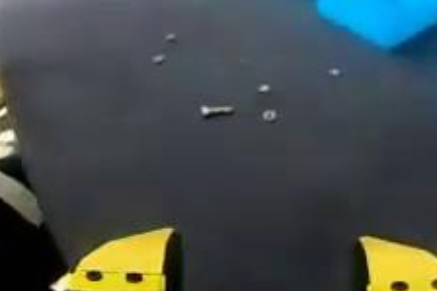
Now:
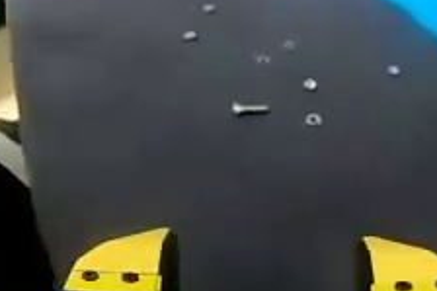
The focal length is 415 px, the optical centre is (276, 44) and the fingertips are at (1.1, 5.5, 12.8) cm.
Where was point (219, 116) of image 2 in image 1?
[190, 122]
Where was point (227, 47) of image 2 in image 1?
[190, 67]
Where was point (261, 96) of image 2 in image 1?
[225, 102]
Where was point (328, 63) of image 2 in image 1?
[279, 72]
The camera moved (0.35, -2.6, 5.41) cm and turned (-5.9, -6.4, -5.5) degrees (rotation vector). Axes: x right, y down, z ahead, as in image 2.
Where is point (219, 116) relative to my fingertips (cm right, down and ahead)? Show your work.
Same point in image 1: (190, 122)
Lens distortion: small
Without the rotation = (190, 122) rotated by (5.9, 6.4, 5.5) degrees = (233, 71)
Parallax in y = 71 − 116 = -45 px
Pixels from centre = 71 − 44 = 27 px
Depth = (focal length × move down − pixels from centre × move ahead) / parallax = (415 × (-2.6) − 27 × 5.41) / (-45) = (-1079 − 146.07) / (-45) = -1225.07 / (-45) = 27.2 cm
Right of the camera = (x − centre x) × depth / focal length = (219 − 276) × 27.2 / 415 = -3.7 cm
Down from the camera = (y − centre y) × depth / focal length = (116 − 44) × 27.2 / 415 = 4.7 cm
Offset = (right, down, depth) − fingertips = (-3.7, 4.7, 27.2) − (1.1, 5.5, 12.8) = (-4.8, -0.8, 14.4) cm
Between the fingers? no
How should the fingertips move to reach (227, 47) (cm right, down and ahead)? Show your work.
Same point in image 1: (190, 67)
Lens distortion: small
Without the rotation = (190, 67) rotated by (5.9, 6.4, 5.5) degrees = (238, 18)
Parallax in y = 18 − 47 = -29 px
Pixels from centre = 18 − 44 = -26 px
Depth = (focal length × move down − pixels from centre × move ahead) / parallax = (415 × (-2.6) − (-26) × 5.41) / (-29) = (-1079 − (-140.66)) / (-29) = -938.34 / (-29) = 32.4 cm
Right of the camera = (x − centre x) × depth / focal length = (227 − 276) × 32.4 / 415 = -3.8 cm
Down from the camera = (y − centre y) × depth / focal length = (47 − 44) × 32.4 / 415 = 0.2 cm
Offset = (right, down, depth) − fingertips = (-3.8, 0.2, 32.4) − (1.1, 5.5, 12.8) = (-4.9, -5.3, 19.6) cm
Between the fingers? no
